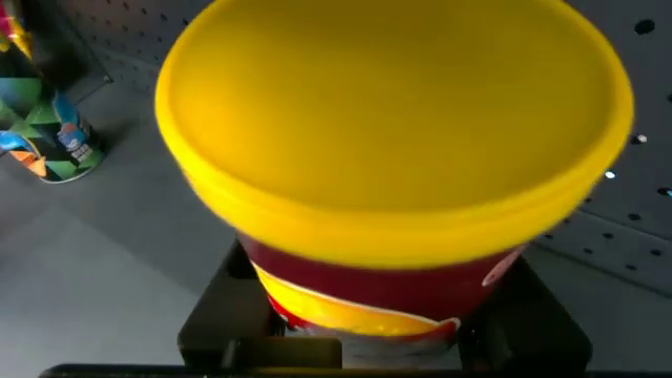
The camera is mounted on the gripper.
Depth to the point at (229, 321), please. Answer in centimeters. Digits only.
7.5
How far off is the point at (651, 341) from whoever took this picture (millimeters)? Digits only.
208
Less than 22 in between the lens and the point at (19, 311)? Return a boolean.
true
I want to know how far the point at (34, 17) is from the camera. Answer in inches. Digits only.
15.0
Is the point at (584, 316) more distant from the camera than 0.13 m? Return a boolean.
true
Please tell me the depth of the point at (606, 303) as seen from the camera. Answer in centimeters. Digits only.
22.4
